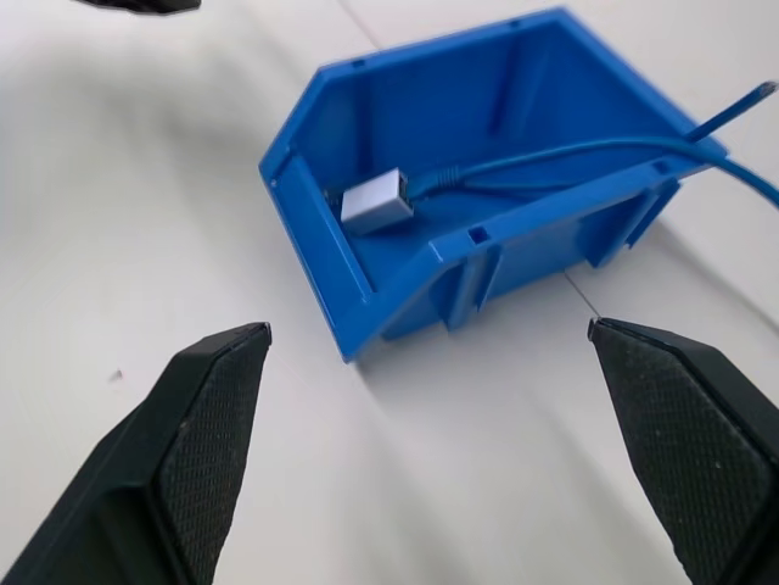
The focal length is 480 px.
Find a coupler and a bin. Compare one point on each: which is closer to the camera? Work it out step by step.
Coupler: at (371, 202), depth ≈ 23.9 cm
Bin: at (402, 293), depth ≈ 17.8 cm
Comparison: 17.8 < 23.9
Closer: bin
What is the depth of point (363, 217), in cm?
24.3
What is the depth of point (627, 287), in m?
0.247
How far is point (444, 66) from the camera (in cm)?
23.5
